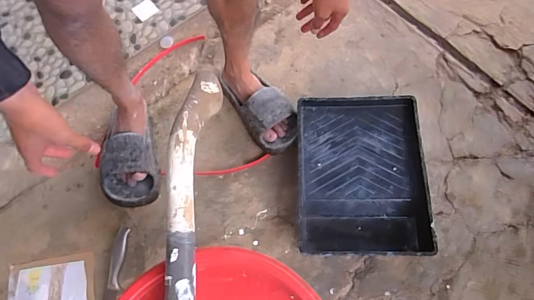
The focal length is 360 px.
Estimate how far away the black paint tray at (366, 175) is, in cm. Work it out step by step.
Opposite edges: (366, 97), (366, 255)
Actual size ~ 36.5 cm
Size in the image = 255 - 97 = 158 px
Distance = focal length * actual size / size in the image = 360 * 36.5 / 158 = 83.2 cm
